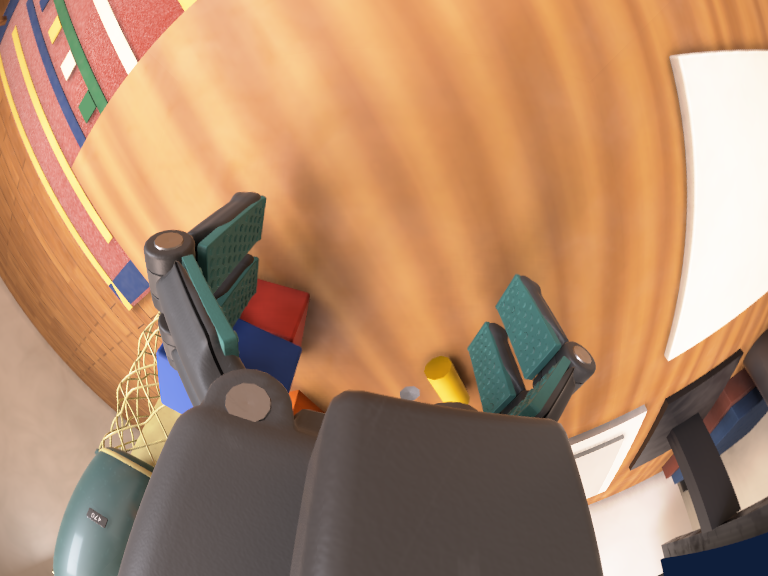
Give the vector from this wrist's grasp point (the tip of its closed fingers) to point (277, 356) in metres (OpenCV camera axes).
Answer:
(-0.048, 0.034, -0.003)

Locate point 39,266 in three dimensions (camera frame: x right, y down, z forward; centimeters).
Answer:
(-241.1, -15.0, 113.8)

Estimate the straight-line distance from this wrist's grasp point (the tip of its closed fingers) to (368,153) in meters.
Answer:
0.059

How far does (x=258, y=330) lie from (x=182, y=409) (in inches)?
2.36

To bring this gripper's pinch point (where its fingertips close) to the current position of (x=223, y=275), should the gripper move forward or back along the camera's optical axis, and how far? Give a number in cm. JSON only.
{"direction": "back", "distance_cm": 4.2}

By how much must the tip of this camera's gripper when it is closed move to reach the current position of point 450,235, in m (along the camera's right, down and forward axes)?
(0.035, -0.024, 0.016)

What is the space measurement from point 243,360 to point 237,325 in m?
0.020

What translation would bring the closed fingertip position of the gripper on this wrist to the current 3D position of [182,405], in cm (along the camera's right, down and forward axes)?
(-9.8, 6.0, -1.6)

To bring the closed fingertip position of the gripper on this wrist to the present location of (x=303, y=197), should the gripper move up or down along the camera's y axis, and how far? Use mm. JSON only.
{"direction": "up", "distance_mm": 42}

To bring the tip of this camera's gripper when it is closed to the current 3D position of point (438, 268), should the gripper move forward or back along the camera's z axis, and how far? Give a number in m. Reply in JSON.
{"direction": "forward", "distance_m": 0.028}

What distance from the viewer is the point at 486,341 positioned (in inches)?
5.53

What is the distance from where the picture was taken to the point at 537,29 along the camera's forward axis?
0.089 m

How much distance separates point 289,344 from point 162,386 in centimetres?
6.8

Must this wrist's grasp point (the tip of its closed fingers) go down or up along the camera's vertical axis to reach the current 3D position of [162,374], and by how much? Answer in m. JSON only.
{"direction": "down", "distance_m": 0.041}

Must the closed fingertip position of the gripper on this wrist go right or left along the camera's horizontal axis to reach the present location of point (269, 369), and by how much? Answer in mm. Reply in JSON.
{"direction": "left", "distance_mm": 49}

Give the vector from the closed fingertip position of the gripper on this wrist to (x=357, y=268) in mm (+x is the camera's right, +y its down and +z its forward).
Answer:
(-13, -8, 30)

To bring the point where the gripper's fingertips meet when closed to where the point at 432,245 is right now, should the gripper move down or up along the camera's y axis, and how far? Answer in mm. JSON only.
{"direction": "up", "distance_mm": 19}

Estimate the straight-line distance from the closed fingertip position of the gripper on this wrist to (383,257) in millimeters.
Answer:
29

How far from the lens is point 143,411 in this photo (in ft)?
6.614

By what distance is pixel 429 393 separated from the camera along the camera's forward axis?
228 mm
